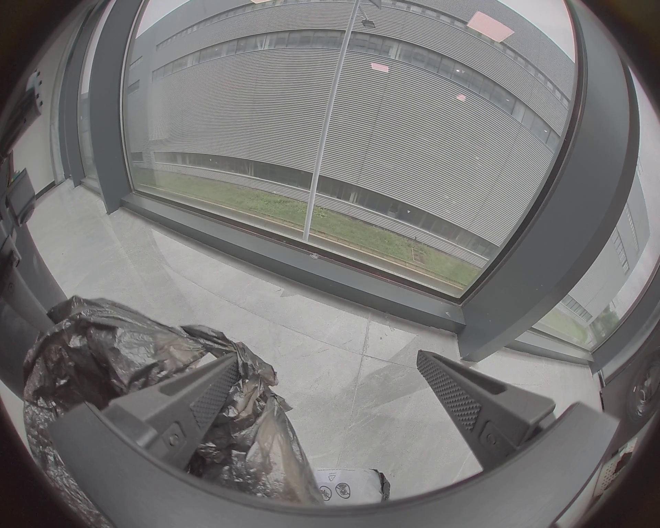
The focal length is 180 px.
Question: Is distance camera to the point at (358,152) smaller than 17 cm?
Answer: No.

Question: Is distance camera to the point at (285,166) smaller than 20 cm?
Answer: No.

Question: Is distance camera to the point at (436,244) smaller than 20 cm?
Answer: No.

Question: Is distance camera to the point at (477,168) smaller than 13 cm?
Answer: No.

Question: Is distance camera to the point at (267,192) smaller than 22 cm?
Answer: No.

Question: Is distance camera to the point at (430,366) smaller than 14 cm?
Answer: Yes.

